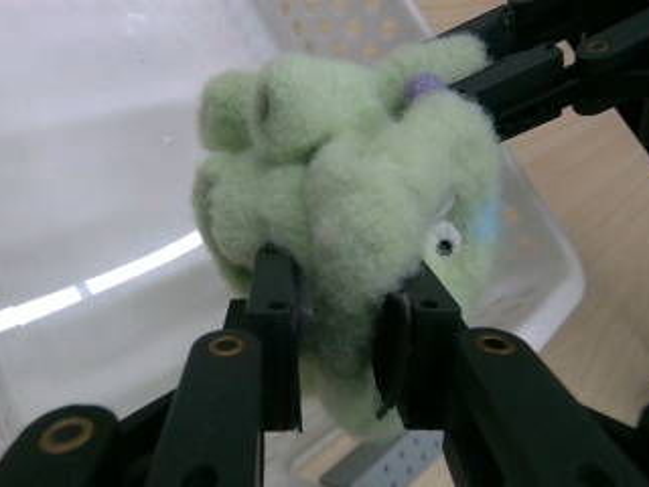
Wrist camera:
Which one's nearer, the point at (x=25, y=445) or the point at (x=78, y=313)? Answer: the point at (x=25, y=445)
I need the actual distance from the point at (x=27, y=276) to the point at (x=33, y=313), not the on-screen one. Report lengths in centimeters. Answer: approximately 1.4cm
Do you see a plush toy anywhere? Answer: yes
how far away is the basket floor at (x=71, y=203) from the camera in this shot
Report lengths in centimeters. Answer: approximately 17.6cm
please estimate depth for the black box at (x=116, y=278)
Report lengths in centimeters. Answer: not found
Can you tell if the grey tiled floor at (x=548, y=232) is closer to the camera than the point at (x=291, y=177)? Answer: grey tiled floor not found
